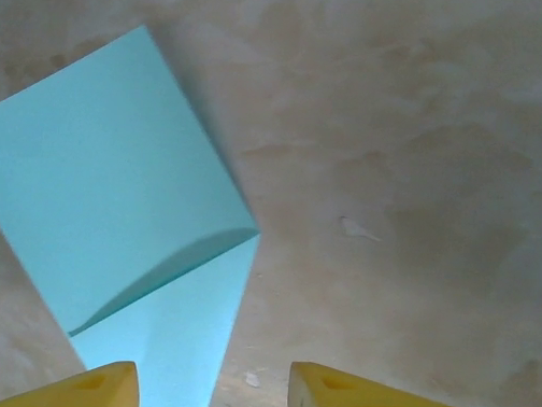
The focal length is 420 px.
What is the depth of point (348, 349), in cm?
16.8
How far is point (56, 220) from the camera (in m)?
0.178
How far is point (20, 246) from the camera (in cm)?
17.8
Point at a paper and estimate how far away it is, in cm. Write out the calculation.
Pixel: (100, 178)
Edges: (43, 80), (216, 377)
Apparent span = √((216 - 43)² + (377 - 80)²) = 344 px
Real span ≈ 14.9 cm
Distance from the camera = focal length × real span / apparent span = 420 × 14.9 / 344 = 18.2 cm
